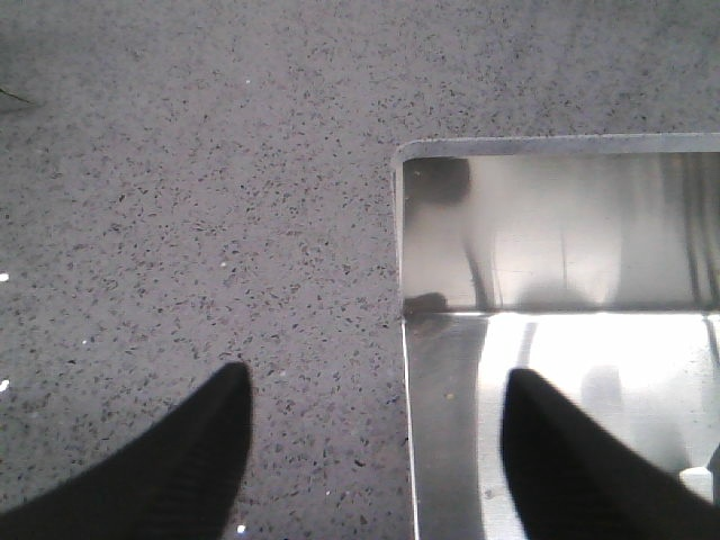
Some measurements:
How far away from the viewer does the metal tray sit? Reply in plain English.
Approximately 479 mm.

